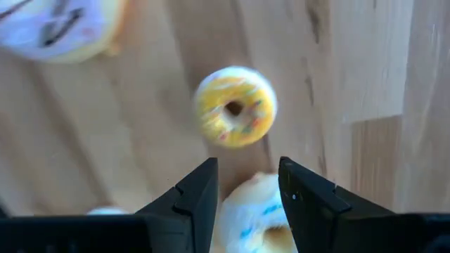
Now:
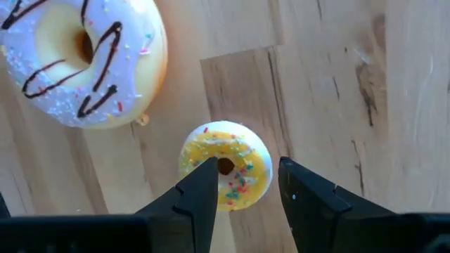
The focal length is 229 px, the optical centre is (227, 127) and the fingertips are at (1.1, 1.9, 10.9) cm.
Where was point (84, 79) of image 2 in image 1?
[43, 4]
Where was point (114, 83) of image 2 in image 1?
[80, 6]
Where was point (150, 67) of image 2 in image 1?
out of view
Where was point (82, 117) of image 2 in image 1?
[47, 47]
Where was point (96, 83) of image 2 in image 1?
[58, 8]
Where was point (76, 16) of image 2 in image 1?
out of view
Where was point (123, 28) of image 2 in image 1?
out of view
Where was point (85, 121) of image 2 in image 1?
[51, 52]
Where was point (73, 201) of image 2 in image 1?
[47, 151]
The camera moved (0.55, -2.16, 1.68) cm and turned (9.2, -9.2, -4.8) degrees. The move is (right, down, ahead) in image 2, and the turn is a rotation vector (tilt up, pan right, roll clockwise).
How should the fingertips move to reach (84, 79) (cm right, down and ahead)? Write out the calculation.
Same point in image 1: (43, 4)
Lens distortion: small
Without the rotation = (43, 4) rotated by (-9.2, 9.2, 4.8) degrees = (114, 46)
Parallax in y = 46 - 79 = -33 px
Pixels from centre = 46 - 127 = -81 px
Depth = (focal length · move down - pixels from centre · move ahead) / parallax = (229 · (-2.16) - (-81) · 1.68) / (-33) = (-494.64 - (-136.08)) / (-33) = -358.56 / (-33) = 10.9 cm
Right of the camera = (x - centre x) · depth / focal length = (84 - 227) · 10.9 / 229 = -6.8 cm
Down from the camera = (y - centre y) · depth / focal length = (79 - 127) · 10.9 / 229 = -2.3 cm
From the fingertips = (right, down, depth) - fingertips = (-6.8, -2.3, 10.9) - (1.1, 1.9, 10.9) = (-7.9, -4.2, 0.0) cm
Would the fingertips close on that exact spot? no
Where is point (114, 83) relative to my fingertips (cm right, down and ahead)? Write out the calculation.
Same point in image 1: (80, 6)
Lens distortion: small
Without the rotation = (80, 6) rotated by (-9.2, 9.2, 4.8) degrees = (142, 48)
Parallax in y = 48 - 83 = -35 px
Pixels from centre = 48 - 127 = -79 px
Depth = (focal length · move down - pixels from centre · move ahead) / parallax = (229 · (-2.16) - (-79) · 1.68) / (-35) = (-494.64 - (-132.72)) / (-35) = -361.92 / (-35) = 10.3 cm
Right of the camera = (x - centre x) · depth / focal length = (114 - 227) · 10.3 / 229 = -5.1 cm
Down from the camera = (y - centre y) · depth / focal length = (83 - 127) · 10.3 / 229 = -2.0 cm
From the fingertips = (right, down, depth) - fingertips = (-5.1, -2.0, 10.3) - (1.1, 1.9, 10.9) = (-6.2, -3.9, -0.6) cm
Would the fingertips close on that exact spot? no
